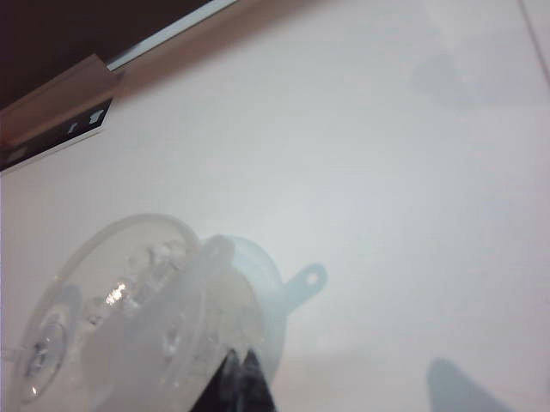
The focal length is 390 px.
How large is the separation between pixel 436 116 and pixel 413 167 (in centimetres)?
4.3

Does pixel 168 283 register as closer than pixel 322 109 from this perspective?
Yes

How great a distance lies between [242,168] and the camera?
35.6cm

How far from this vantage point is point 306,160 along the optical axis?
0.318 m

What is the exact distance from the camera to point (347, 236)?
0.262 m

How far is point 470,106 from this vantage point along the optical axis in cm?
26.3

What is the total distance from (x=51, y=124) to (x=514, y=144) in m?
0.718

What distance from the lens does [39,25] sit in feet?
1.909

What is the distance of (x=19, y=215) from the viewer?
56.6cm

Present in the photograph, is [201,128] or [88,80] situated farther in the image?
[88,80]

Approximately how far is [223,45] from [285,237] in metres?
0.319

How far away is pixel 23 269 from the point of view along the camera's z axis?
1.560 ft

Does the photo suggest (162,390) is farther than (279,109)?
No

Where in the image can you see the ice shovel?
[173, 318]

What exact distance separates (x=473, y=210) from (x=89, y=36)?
0.601 m

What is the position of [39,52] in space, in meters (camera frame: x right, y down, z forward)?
(-0.385, -0.244, 0.628)

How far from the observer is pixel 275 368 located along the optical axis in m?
0.241

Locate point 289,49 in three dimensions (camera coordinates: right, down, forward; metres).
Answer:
(0.010, -0.164, 0.412)
